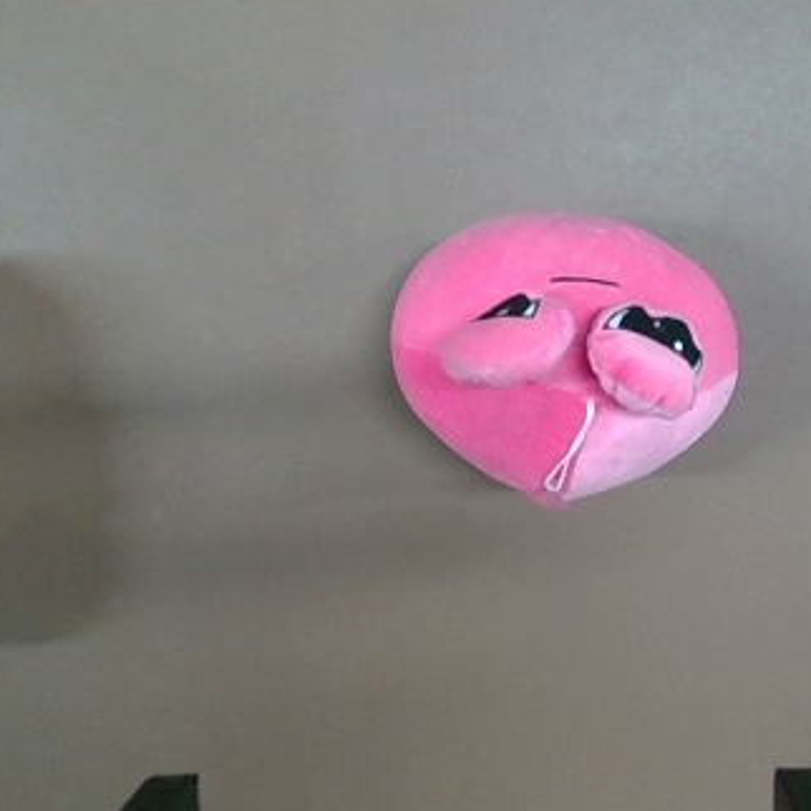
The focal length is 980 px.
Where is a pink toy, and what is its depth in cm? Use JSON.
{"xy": [560, 343], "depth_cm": 42.5}
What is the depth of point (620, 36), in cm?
56.9
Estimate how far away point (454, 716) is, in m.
0.663
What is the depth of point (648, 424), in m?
0.477
